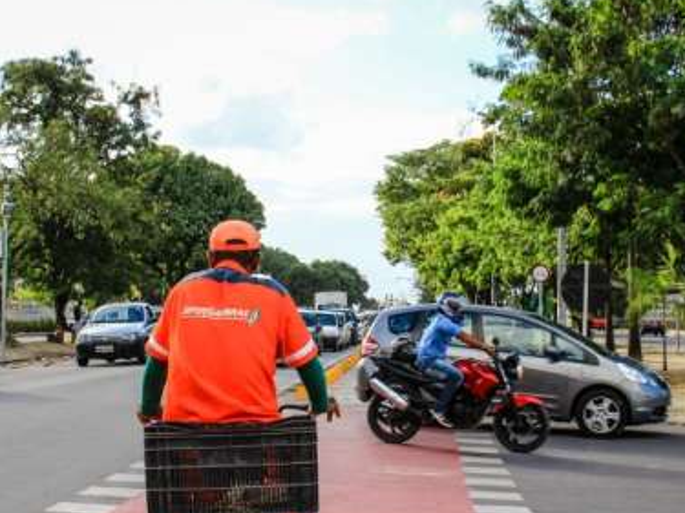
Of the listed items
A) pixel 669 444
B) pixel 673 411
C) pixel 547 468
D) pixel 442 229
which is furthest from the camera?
pixel 442 229

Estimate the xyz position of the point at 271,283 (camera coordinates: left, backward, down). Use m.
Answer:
(0.27, -4.69, 0.10)

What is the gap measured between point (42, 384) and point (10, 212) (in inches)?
942

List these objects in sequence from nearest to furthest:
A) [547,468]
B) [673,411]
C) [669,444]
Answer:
1. [547,468]
2. [669,444]
3. [673,411]

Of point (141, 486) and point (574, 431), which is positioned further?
point (574, 431)

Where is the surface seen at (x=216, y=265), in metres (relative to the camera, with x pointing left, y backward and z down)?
(0.48, -4.72, 0.04)

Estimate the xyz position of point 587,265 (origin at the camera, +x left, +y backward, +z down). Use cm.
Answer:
(-533, -2721, 20)

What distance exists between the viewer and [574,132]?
77.9ft

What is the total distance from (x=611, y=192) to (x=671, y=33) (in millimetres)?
3442

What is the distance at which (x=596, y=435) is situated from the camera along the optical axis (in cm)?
1646

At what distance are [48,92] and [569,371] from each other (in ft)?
163

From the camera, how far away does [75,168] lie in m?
51.0

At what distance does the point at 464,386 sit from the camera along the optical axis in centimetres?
1462

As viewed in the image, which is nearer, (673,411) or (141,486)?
(141,486)

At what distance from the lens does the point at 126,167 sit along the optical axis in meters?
66.4

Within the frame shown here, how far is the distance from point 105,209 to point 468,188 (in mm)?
20506

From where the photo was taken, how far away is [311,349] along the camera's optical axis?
15.5 ft

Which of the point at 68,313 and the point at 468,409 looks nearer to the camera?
the point at 468,409

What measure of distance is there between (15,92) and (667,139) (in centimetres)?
4371

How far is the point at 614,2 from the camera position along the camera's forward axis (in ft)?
80.7

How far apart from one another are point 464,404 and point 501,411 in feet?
1.98

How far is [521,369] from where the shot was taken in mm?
16514

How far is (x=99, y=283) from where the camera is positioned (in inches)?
2123
